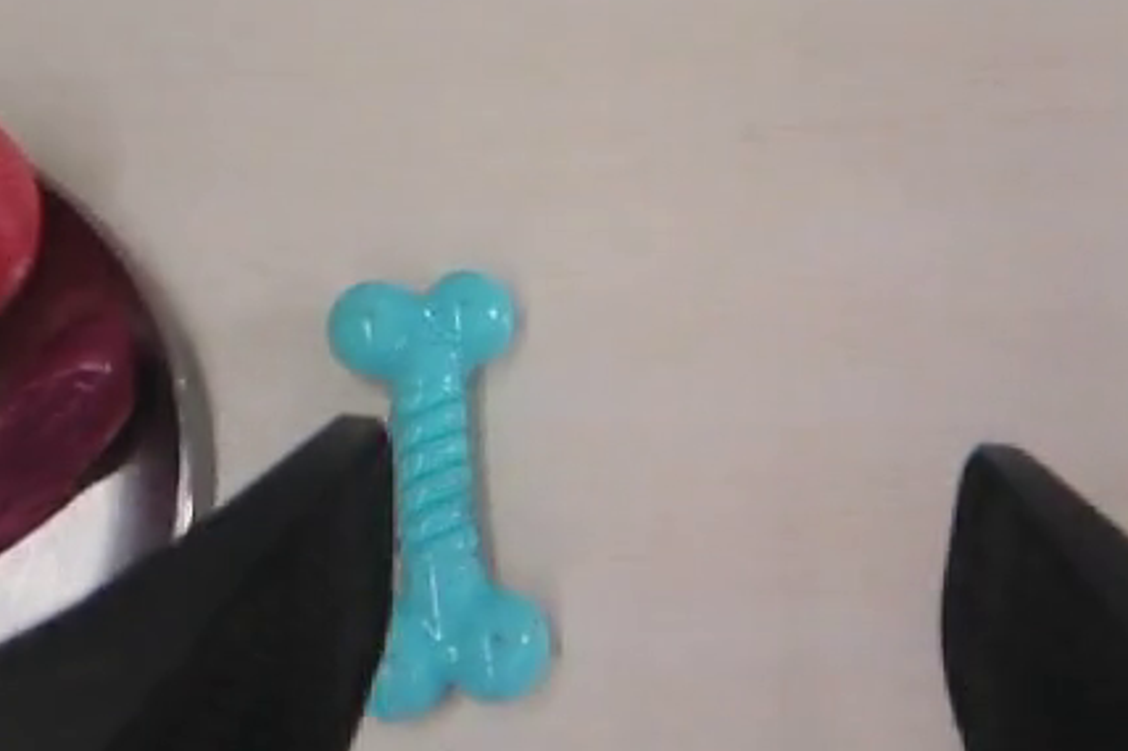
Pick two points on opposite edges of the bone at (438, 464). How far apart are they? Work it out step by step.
Actual size ≈ 12.5 cm
Endpoints: (420, 292), (462, 693)
Size in the image = sqrt((462 - 420)^2 + (693 - 292)^2) = 403 px
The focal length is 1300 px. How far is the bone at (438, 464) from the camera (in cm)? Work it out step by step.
Distance = focal length * actual size / size in the image = 1300 * 12.5 / 403 = 40.3 cm
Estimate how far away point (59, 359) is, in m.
0.39
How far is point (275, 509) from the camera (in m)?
0.10
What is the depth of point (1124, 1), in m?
0.54
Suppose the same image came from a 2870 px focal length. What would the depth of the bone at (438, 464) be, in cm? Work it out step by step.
Distance = focal length * actual size / size in the image = 2870 * 12.5 / 403 = 89.0 cm
